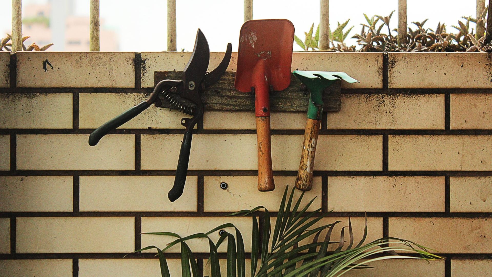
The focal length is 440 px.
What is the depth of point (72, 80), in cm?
63.5
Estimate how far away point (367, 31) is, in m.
0.690
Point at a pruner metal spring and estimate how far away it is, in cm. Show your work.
Pixel: (176, 101)
Opposite edges: (164, 90), (192, 115)
Size in pixels = √((192 − 164)² + (115 − 90)²) = 38 px
True size ≈ 5.0 cm
Distance from the camera = focal length × true size ÷ size in pixels = 440 × 5.0 ÷ 38 = 57.9 cm
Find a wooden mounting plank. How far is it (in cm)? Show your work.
Pixel: (247, 100)
Opposite edges: (154, 84), (340, 102)
Size in pixels = √((340 − 154)² + (102 − 84)²) = 187 px
True size ≈ 26.4 cm
Distance from the camera = focal length × true size ÷ size in pixels = 440 × 26.4 ÷ 187 = 62.1 cm
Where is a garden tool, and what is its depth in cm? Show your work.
Pixel: (264, 78)
Opposite edges: (263, 190), (267, 19)
Size in pixels = √((267 − 263)² + (190 − 19)²) = 171 px
True size ≈ 23.3 cm
Distance from the camera = focal length × true size ÷ size in pixels = 440 × 23.3 ÷ 171 = 60.0 cm
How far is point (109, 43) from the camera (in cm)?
66.9
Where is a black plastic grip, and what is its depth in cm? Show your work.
Pixel: (181, 168)
Opposite edges: (173, 201), (189, 131)
Size in pixels = √((189 − 173)² + (201 − 131)²) = 72 px
True size ≈ 9.4 cm
Distance from the camera = focal length × true size ÷ size in pixels = 440 × 9.4 ÷ 72 = 57.4 cm
